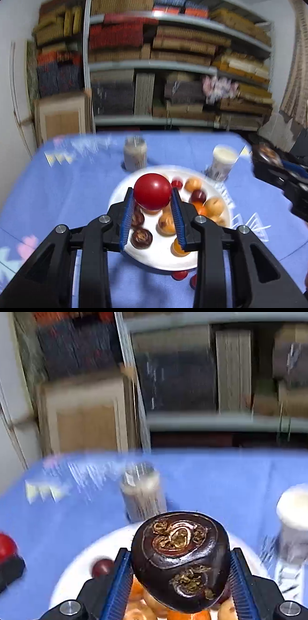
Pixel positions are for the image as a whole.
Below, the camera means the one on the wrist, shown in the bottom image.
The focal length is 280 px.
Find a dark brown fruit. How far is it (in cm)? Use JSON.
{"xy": [181, 566], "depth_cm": 10.6}
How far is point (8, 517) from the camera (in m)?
0.514
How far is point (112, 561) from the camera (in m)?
0.338
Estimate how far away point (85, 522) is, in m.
0.477
